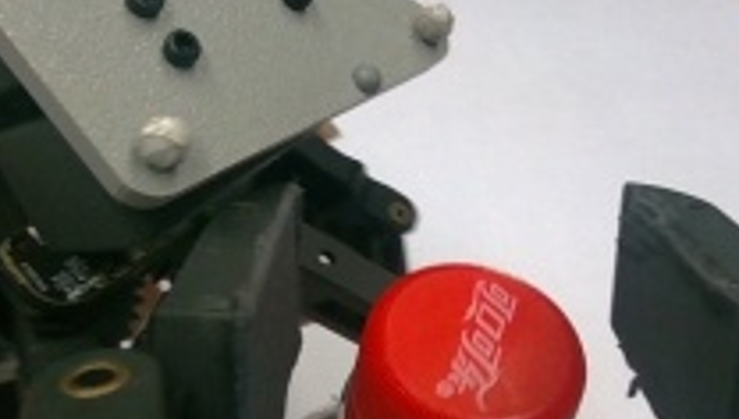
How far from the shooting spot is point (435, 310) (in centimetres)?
8.8

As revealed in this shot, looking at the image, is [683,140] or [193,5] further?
[683,140]

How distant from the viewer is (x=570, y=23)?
521mm

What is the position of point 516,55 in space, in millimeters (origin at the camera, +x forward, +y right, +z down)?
(489, 94, -99)

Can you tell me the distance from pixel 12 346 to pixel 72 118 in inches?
1.88

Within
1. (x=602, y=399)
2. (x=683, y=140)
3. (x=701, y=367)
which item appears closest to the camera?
(x=701, y=367)

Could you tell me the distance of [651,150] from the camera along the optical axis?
1.427 ft

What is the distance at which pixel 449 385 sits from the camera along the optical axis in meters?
0.082

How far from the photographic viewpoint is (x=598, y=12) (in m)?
0.534

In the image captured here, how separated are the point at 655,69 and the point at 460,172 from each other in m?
0.175

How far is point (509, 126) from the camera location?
1.440ft

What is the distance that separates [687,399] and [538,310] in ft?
0.097

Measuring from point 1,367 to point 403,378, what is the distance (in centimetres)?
5.4

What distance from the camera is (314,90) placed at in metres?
0.085

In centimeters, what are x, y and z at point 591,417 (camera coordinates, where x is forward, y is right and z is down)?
(31.2, 9.1, 8.4)

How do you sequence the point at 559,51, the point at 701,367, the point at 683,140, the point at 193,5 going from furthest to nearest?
1. the point at 559,51
2. the point at 683,140
3. the point at 701,367
4. the point at 193,5

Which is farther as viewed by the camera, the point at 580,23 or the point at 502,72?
the point at 580,23

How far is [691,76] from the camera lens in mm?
491

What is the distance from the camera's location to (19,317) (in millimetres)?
102

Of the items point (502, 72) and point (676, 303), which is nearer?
point (676, 303)

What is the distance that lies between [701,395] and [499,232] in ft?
0.928

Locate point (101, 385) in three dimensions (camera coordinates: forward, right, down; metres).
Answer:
(0.081, -0.028, 0.018)
